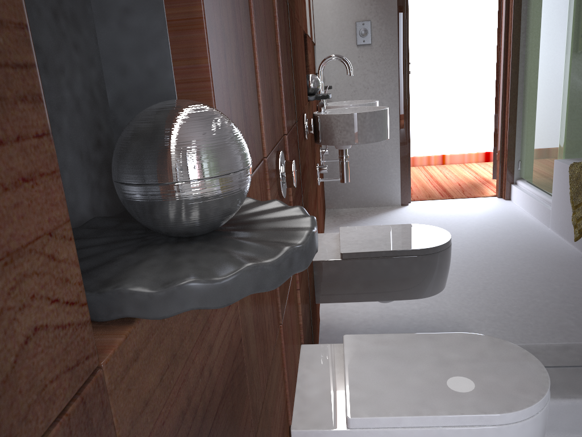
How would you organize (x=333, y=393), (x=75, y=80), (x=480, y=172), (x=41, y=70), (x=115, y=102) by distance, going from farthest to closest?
1. (x=480, y=172)
2. (x=333, y=393)
3. (x=115, y=102)
4. (x=75, y=80)
5. (x=41, y=70)

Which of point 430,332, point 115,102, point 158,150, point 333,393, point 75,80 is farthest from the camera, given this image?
point 430,332

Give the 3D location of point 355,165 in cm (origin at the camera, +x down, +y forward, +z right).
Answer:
(-15, 147, 19)

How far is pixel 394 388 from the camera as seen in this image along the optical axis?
106 centimetres

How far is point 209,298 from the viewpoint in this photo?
30 cm

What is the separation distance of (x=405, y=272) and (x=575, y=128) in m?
0.62

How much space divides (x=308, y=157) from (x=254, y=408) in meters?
0.93

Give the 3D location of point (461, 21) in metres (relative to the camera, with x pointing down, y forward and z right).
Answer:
(-0.52, 1.34, 0.45)

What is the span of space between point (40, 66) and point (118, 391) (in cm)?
29

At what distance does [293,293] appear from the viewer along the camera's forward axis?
1.19 meters

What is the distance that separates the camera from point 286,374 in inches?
38.7

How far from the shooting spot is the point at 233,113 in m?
0.62

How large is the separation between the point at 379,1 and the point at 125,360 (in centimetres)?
129

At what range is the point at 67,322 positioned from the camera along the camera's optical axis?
230mm

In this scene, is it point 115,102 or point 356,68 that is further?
point 356,68

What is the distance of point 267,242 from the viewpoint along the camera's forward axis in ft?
1.16

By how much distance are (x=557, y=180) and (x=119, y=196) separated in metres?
1.39

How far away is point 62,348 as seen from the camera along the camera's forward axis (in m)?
0.22

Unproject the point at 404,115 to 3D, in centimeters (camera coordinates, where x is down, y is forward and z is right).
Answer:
(-29, 142, 32)

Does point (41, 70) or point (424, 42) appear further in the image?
point (424, 42)

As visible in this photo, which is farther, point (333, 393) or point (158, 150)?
point (333, 393)

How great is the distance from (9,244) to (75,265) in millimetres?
48

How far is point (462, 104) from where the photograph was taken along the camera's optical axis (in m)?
1.40
